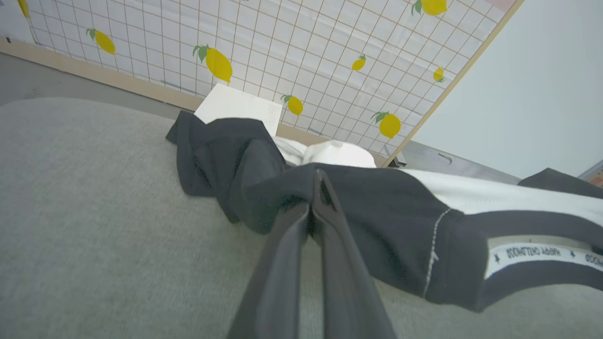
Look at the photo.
estimated depth of the spot at (70, 304): 0.130 m
the white box at (237, 106) depth from viewpoint: 0.699 m
closest between the spot at (365, 123) and the spot at (233, 20): The spot at (233, 20)
the spot at (532, 103) depth (from camera): 0.888 m
farther from camera (the spot at (410, 122) vs the spot at (253, 14)): The spot at (410, 122)
depth of the spot at (42, 216): 0.159 m
distance from the white box at (237, 106) to the spot at (532, 103): 1.142 m
spatial distance the spot at (410, 122) to the spot at (365, 123): 0.153 m
